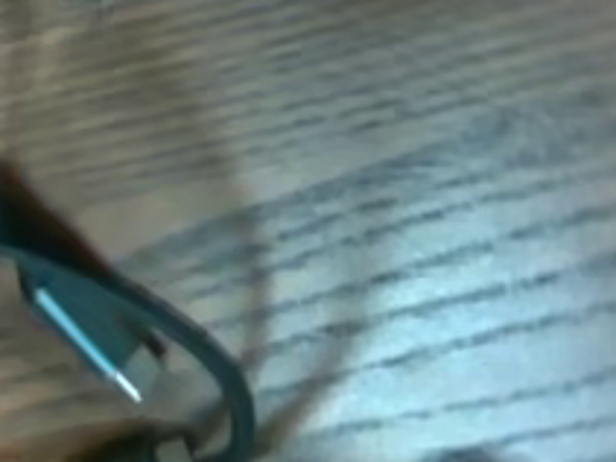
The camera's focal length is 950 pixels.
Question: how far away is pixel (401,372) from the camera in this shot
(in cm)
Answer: roughly 17.2 cm

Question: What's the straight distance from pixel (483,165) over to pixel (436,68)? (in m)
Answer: roughly 0.017 m

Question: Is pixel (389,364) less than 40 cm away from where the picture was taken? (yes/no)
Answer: yes

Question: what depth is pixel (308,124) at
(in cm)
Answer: roughly 15.0 cm

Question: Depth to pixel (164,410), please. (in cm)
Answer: roughly 18.0 cm

